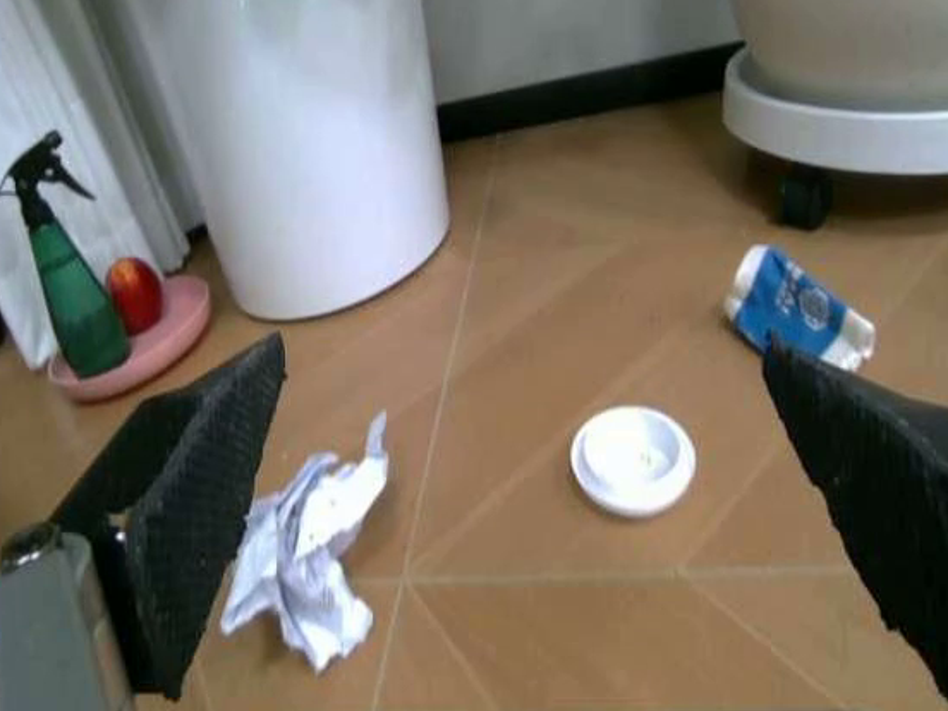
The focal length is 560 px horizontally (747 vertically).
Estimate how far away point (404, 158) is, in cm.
73.9
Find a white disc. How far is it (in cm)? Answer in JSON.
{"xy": [632, 457], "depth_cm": 46.5}
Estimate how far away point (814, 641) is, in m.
0.347
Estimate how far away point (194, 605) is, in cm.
8.5
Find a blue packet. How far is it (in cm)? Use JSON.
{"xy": [799, 309], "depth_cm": 49.8}
